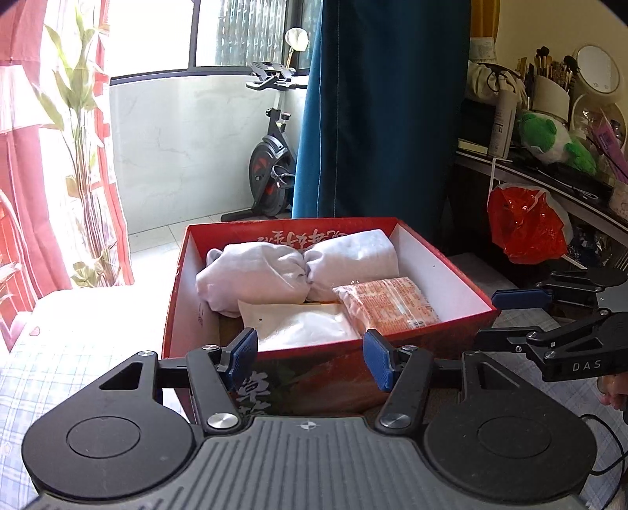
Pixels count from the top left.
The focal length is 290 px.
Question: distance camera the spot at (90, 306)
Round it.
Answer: 0.39 m

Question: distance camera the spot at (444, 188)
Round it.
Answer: 0.51 m

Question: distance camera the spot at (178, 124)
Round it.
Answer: 1.58 m

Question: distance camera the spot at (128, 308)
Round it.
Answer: 0.40 m

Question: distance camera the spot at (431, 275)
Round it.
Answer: 0.35 m

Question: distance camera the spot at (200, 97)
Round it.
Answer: 1.58 m

